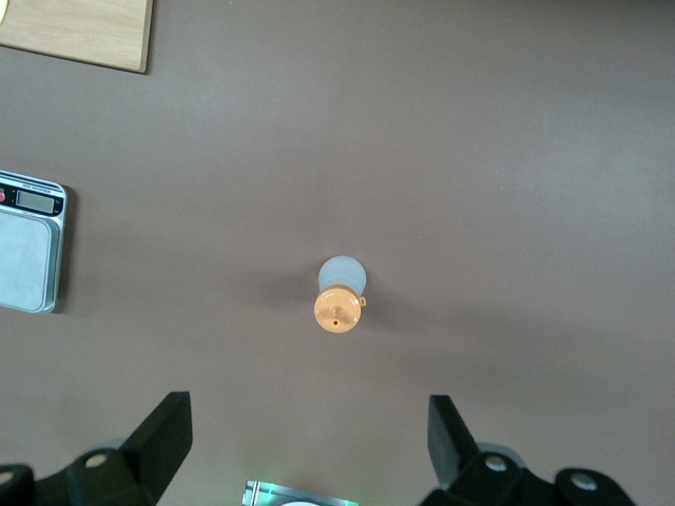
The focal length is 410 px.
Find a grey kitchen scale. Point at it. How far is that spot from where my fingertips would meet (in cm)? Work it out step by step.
Where the fingertips would meet: at (313, 403), depth ~ 16.4 cm
Grey kitchen scale: at (34, 202), depth ~ 59.3 cm
Forward = object depth - fingertip depth = 59.3 - 16.4 = 42.9 cm
Right of the fingertips ~ -43.8 cm
Down from the fingertips ~ -13.6 cm
Distance = sqrt(forward**2 + right**2 + down**2) = sqrt(42.9**2 + (-43.8)**2 + (-13.6)**2) = 62.8 cm
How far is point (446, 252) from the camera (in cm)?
60.2
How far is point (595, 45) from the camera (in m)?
0.543
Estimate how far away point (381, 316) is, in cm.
62.5
